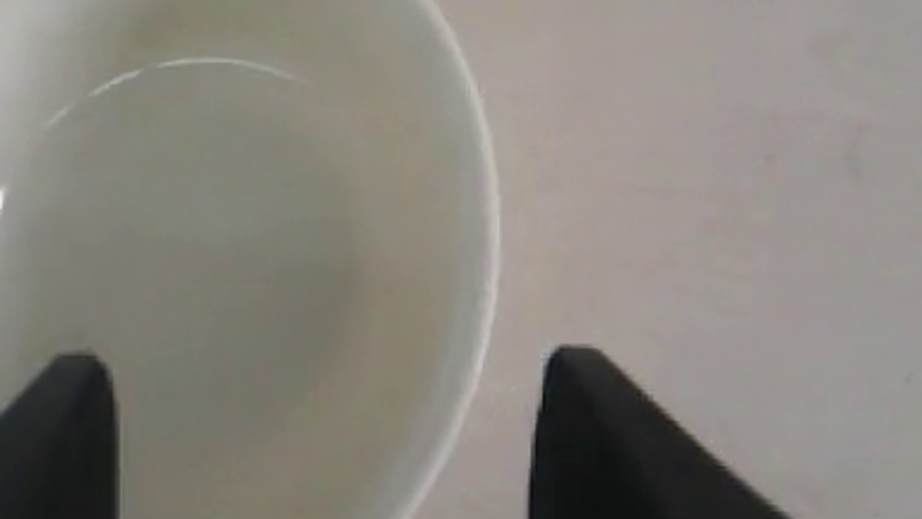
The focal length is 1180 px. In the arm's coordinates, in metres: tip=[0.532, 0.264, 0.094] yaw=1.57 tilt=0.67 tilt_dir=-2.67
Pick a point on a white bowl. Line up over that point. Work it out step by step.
White bowl: at (150, 121)
Spot straight below the gripper: (490, 426)
Gap right in the image ≈ -0.067 m
Gap up in the image ≈ 0.058 m
Image right, in the arm's axes = (cos(yaw), sin(yaw)) = (cos(1.57), sin(1.57)) = (0.001, 1.000)
Image up, in the arm's axes = (-sin(yaw), cos(yaw)) = (-1.000, 0.001)
Move = gap right * image right + gap up * image up = -0.067 * (0.001, 1.000) + 0.058 * (-1.000, 0.001) = (-0.058, -0.067) m
Target = tip + move = (0.532, 0.264) + (-0.058, -0.067) = (0.474, 0.197) m
Length of the move = sqrt((-0.058)^2 + (-0.067)^2) = 0.089 m
Lined up to begin with (within 0.02 m)? 0.089 >= 0.02, so no
